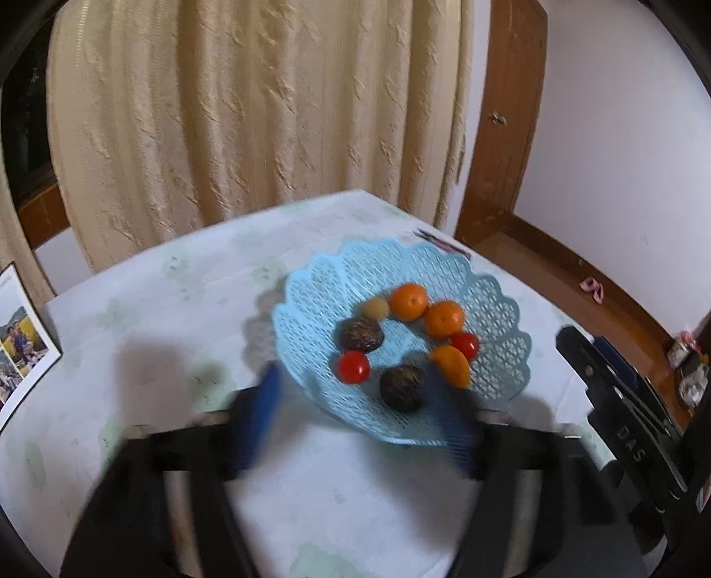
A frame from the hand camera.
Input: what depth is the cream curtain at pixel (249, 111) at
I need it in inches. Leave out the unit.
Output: 19.3
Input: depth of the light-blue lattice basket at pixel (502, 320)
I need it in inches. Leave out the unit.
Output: 9.1
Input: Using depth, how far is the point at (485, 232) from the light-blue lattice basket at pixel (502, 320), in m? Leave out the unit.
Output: 1.947
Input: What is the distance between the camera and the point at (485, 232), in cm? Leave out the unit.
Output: 189.2
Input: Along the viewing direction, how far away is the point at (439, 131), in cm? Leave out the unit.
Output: 75.4
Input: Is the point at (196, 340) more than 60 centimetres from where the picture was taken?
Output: No
